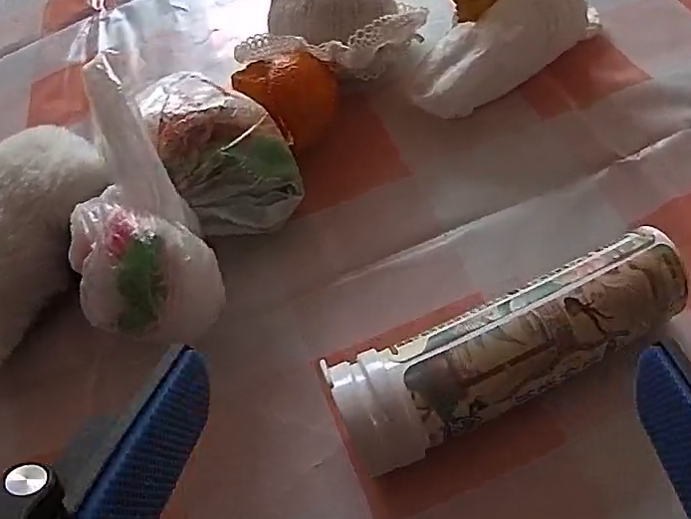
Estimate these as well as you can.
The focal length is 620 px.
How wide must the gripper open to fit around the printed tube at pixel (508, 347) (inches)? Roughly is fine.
1 inch
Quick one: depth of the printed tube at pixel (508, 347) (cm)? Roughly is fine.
15 centimeters
